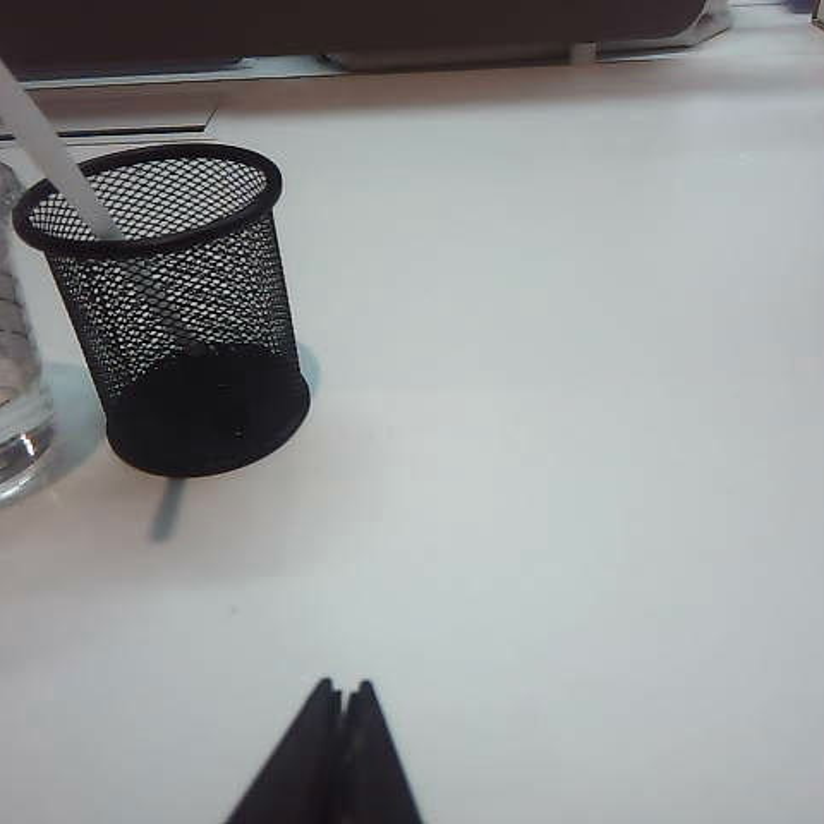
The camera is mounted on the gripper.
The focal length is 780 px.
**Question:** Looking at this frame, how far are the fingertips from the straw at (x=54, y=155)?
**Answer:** Close to 19.0 centimeters.

